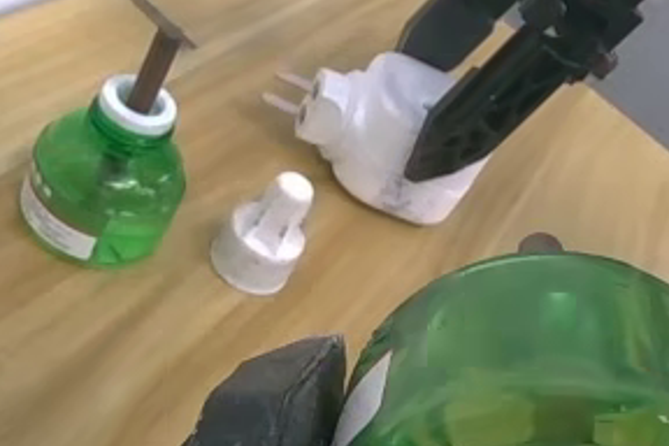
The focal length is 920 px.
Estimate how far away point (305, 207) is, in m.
0.292
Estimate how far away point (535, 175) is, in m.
0.453
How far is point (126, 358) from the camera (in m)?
0.265
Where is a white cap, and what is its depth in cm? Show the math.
Location: (261, 240)
Edge pixels: (235, 212), (301, 251)
Size in pixels = √((301 − 235)² + (251 − 212)²) = 77 px
Real size ≈ 2.4 cm
Depth = focal length × real size ÷ size in pixels = 920 × 2.4 ÷ 77 = 28.7 cm
